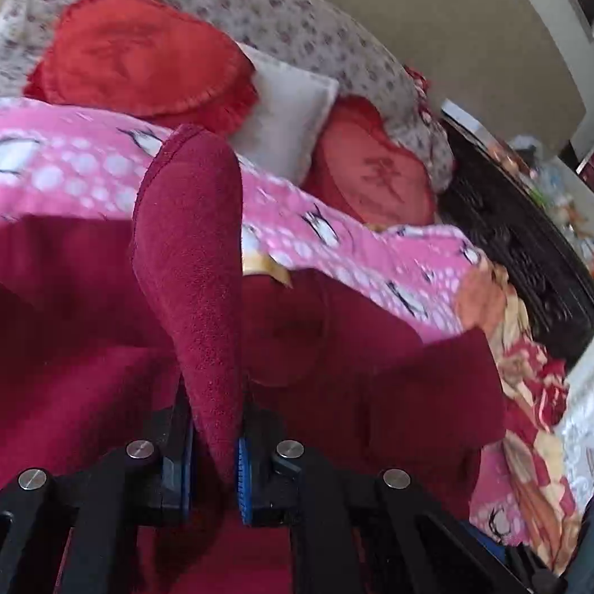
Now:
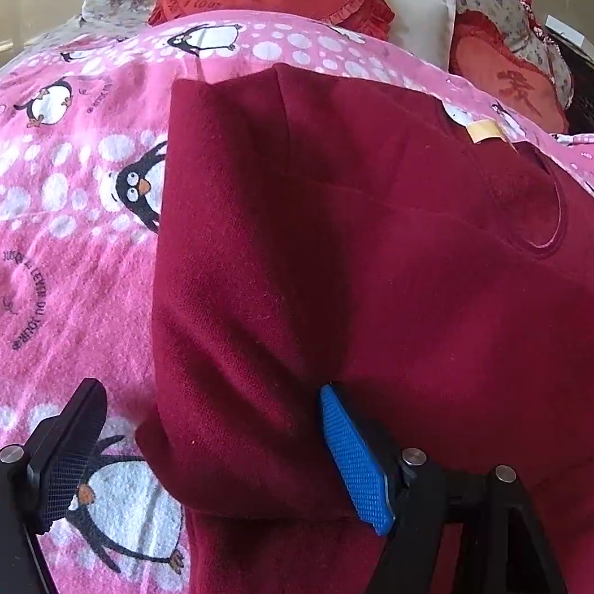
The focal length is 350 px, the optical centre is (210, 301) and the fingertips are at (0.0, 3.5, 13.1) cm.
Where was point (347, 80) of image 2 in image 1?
[90, 223]
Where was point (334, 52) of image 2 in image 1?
[113, 177]
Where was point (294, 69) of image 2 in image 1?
[40, 217]
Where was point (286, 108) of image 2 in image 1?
[11, 262]
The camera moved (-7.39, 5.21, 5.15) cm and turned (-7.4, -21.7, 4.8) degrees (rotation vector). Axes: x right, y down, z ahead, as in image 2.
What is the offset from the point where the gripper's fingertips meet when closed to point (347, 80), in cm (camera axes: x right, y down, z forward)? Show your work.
Match in image 1: (90, 223)
Lens distortion: too large to triangulate
Estimated depth: about 15.2 cm
Right of the camera: about 7.4 cm
Down from the camera: about -12.1 cm
From the fingertips = (right, down, depth) - fingertips = (7.4, -12.1, 15.2) - (0.0, 3.5, 13.1) = (7.4, -15.6, 2.1) cm
Would closing now pinch that exact spot? no
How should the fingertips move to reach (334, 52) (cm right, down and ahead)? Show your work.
Match in image 1: (113, 177)
Lens distortion: too large to triangulate
Estimated depth: about 18.5 cm
Right of the camera: about 8.5 cm
Down from the camera: about -17.2 cm
From the fingertips = (right, down, depth) - fingertips = (8.5, -17.2, 18.5) - (0.0, 3.5, 13.1) = (8.5, -20.7, 5.4) cm
Would closing now pinch that exact spot? no
